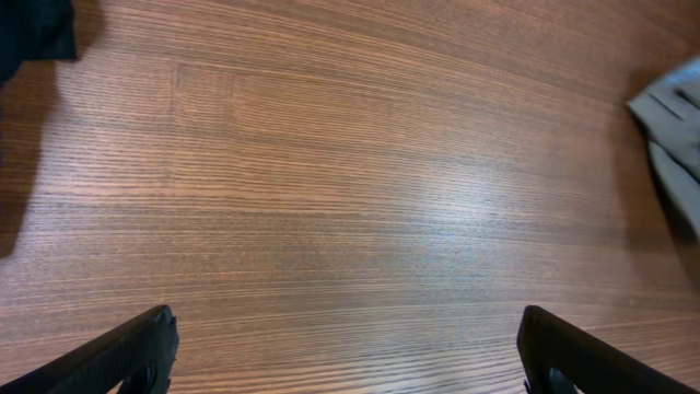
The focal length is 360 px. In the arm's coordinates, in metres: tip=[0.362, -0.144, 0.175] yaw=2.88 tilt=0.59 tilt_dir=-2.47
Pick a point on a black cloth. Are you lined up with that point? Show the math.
Black cloth: pixel (37, 36)
Where the gripper would land: (258, 243)
Error right in the picture: about -0.127 m
Error up in the picture: about 0.125 m
Picture right, in the arm's axes = (cos(yaw), sin(yaw)) = (cos(2.88), sin(2.88)) = (-0.966, 0.259)
Picture up, in the arm's axes = (-sin(yaw), cos(yaw)) = (-0.259, -0.966)
Move = error right * picture right + error up * picture up = -0.127 * (-0.966, 0.259) + 0.125 * (-0.259, -0.966) = (0.090, -0.154) m
Target = tip + move = (0.362, -0.144) + (0.090, -0.154) = (0.452, -0.298) m
Length of the move = sqrt(0.090^2 + (-0.154)^2) = 0.178 m
Lined up (within 0.02 m)? 0.178 >= 0.02, so no
